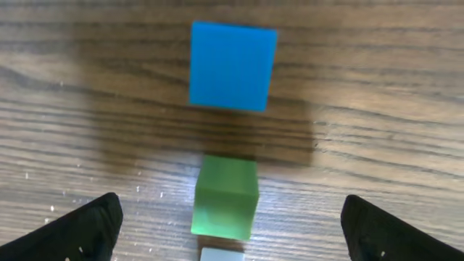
Input: What distance separates the smooth green cube @ <226, 197> from the matte blue cube @ <232, 66>?
A: 3.3 centimeters
B: 8.0 centimeters
C: 5.1 centimeters
D: 2.2 centimeters
Output: C
Input: Jaw opening for the smooth green cube @ <226, 197>?
A: 2.6 centimeters
B: 1.3 centimeters
Output: A
